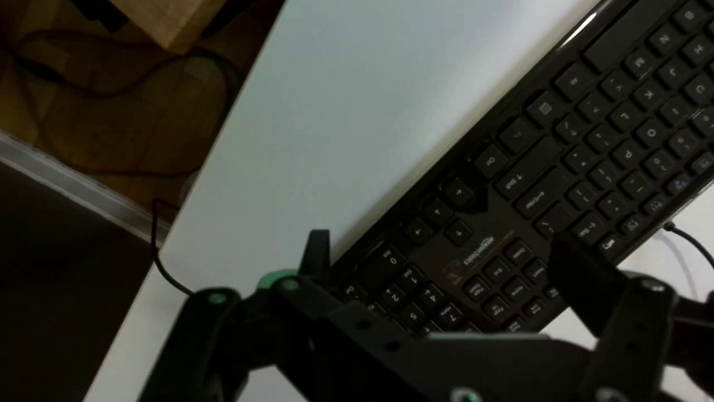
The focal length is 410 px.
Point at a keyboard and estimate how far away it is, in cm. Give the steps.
Position in the image: (583, 159)
Opposite edges: (489, 111), (628, 254)
Span in the image = sqrt((628 - 489)^2 + (254 - 111)^2) = 199 px
Physical span ≈ 13.4 cm
Distance from the camera = focal length * physical span / span in the image = 410 * 13.4 / 199 = 27.6 cm
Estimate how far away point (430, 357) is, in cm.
7.9
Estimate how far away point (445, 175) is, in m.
0.280
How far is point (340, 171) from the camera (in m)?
0.294
